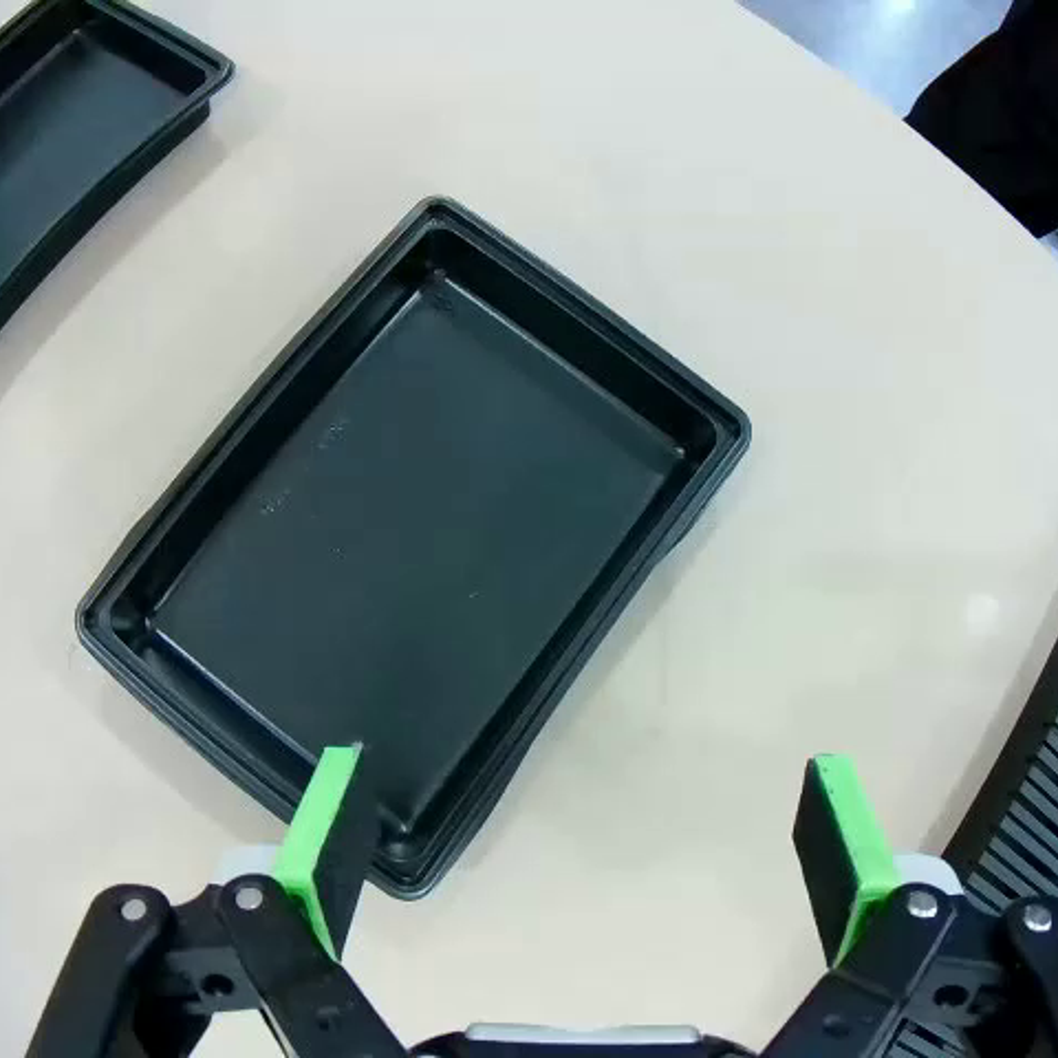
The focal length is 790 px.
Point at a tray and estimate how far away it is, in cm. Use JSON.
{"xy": [395, 552], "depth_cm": 26.0}
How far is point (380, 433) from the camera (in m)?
0.265
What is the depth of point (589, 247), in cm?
28.9
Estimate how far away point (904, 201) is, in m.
0.318
